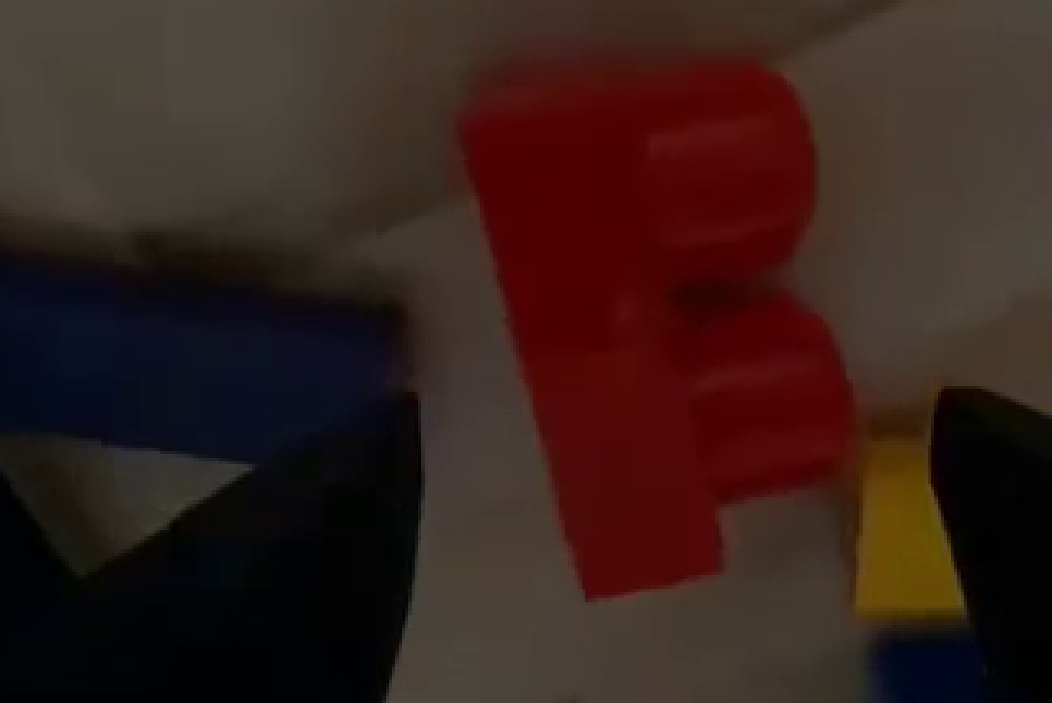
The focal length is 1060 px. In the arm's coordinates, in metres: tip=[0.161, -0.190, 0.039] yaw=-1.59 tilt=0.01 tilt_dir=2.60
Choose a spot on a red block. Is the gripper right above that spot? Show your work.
Red block: at (638, 165)
Spot straight below the gripper: (675, 330)
Error right in the picture ≈ -0.004 m
Error up in the picture ≈ 0.021 m
Picture right, in the arm's axes = (cos(yaw), sin(yaw)) = (cos(-1.59), sin(-1.59)) = (-0.019, -1.000)
Picture up, in the arm's axes = (-sin(yaw), cos(yaw)) = (1.000, -0.019)
Move = error right × picture right + error up × picture up = -0.004 × (-0.019, -1.000) + 0.021 × (1.000, -0.019) = (0.021, 0.004) m
New position = tip + move = (0.161, -0.190) + (0.021, 0.004) = (0.182, -0.186) m
Length of the move = √(0.021² + 0.004²) = 0.021 m
Lined up (within 0.02 m)? 0.021 ≥ 0.02, so no
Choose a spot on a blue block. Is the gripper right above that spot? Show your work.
Blue block: at (14, 344)
Spot straight below the gripper: (675, 330)
Error right in the picture ≈ -0.093 m
Error up in the picture ≈ -0.010 m
Picture right, in the arm's axes = (cos(yaw), sin(yaw)) = (cos(-1.59), sin(-1.59)) = (-0.019, -1.000)
Picture up, in the arm's axes = (-sin(yaw), cos(yaw)) = (1.000, -0.019)
Move = error right × picture right + error up × picture up = -0.093 × (-0.019, -1.000) + (-0.010) × (1.000, -0.019) = (-0.008, 0.093) m
New position = tip + move = (0.161, -0.190) + (-0.008, 0.093) = (0.153, -0.097) m
Length of the move = √((-0.008)² + 0.093²) = 0.093 m
Lined up (within 0.02 m)? 0.093 ≥ 0.02, so no
